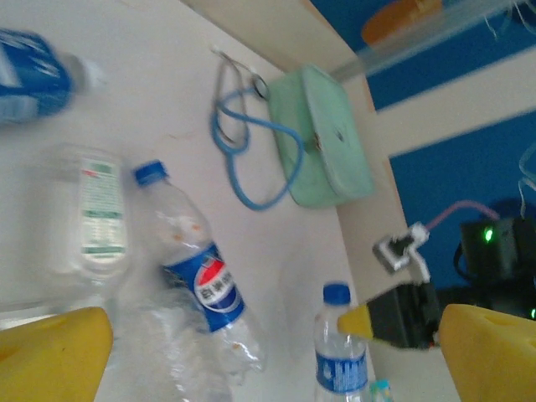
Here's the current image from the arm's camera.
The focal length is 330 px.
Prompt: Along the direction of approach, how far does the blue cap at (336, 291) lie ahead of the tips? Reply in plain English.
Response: Ignoring sideways offset, the blue cap at (336, 291) is ahead of the fingertips along the gripper's axis by 0.220 m.

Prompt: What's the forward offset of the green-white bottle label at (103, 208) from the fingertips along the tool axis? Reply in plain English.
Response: Projected onto the approach axis, the distance from the fingertips to the green-white bottle label at (103, 208) comes to 0.143 m.

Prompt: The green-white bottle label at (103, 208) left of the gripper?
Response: Yes

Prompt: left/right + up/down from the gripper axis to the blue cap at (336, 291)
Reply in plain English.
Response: To center the blue cap at (336, 291) on the tool axis, the gripper moves 0.073 m to the right and 0.179 m down.

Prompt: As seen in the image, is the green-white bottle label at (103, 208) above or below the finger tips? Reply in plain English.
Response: In the image, the green-white bottle label at (103, 208) is above the finger tips.

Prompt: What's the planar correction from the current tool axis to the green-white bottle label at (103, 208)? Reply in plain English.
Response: To line the gripper up with the green-white bottle label at (103, 208) in its own frame, it should move 0.123 m to the left and 0.037 m down.

